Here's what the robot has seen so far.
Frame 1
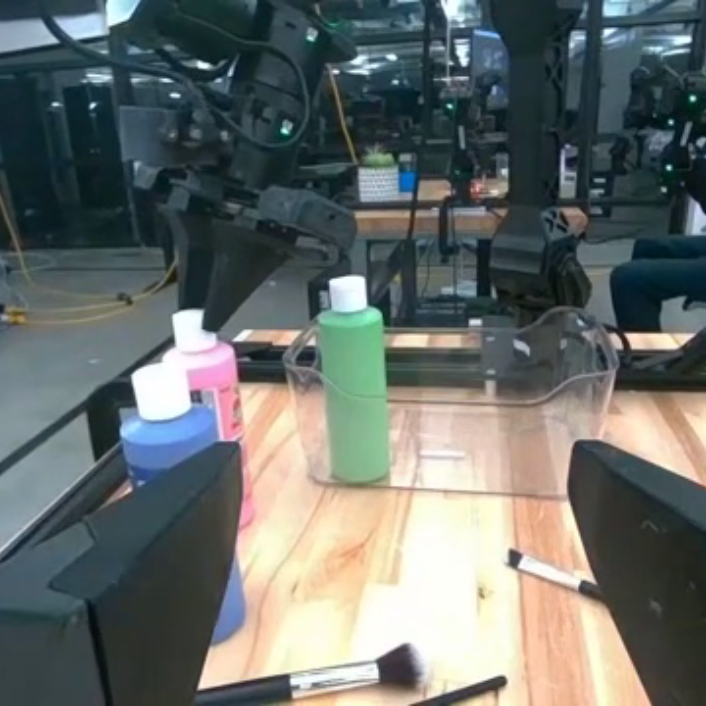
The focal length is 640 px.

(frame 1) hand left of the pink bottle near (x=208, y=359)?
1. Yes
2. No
2

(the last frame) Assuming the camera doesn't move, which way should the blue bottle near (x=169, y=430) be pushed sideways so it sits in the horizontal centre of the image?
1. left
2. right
2

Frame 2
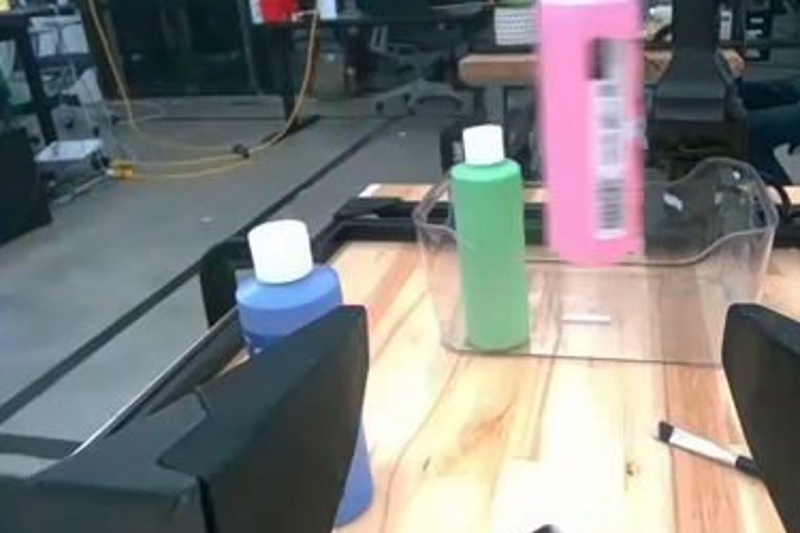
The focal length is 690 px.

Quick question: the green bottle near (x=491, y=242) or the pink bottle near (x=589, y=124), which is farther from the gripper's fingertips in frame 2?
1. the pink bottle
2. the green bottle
2

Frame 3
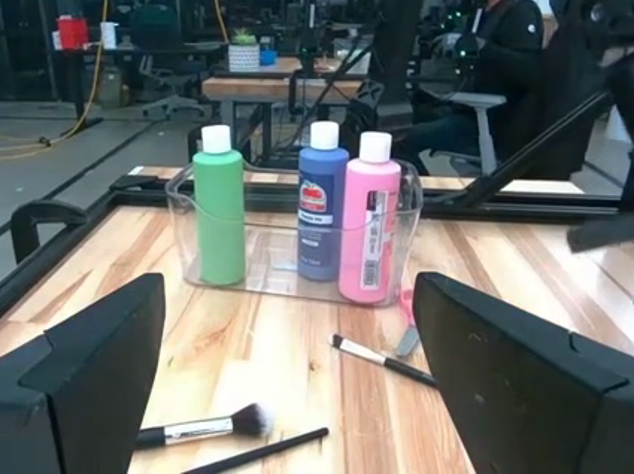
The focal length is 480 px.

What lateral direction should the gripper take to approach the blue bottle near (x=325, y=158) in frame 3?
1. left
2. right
2

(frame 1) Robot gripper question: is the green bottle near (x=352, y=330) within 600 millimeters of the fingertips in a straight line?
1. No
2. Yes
2

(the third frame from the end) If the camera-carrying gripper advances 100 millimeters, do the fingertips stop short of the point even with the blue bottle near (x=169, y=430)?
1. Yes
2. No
1

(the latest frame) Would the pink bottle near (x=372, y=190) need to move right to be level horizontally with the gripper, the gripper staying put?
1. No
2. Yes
1

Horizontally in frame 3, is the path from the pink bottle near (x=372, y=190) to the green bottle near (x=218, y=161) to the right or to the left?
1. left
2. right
1

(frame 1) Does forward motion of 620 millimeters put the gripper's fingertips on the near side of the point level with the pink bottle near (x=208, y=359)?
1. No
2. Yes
1

